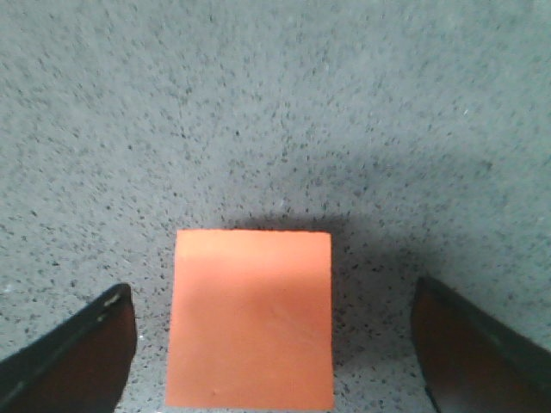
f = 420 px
Taking the surface at <125, 297> as the closer one, how much farther is the surface at <343, 361>? Roughly is fine.
=> about 11 cm
Taking depth into account, what's the distance between the surface at <125, 297> and the surface at <75, 114>? Roughly is fine.
=> about 17 cm
Distance to the surface at <75, 114> exceeds distance to the surface at <441, 292> by how much? Roughly is fine.
=> about 14 cm
The surface at <62, 314> — depth? Roughly is fine.
=> about 21 cm
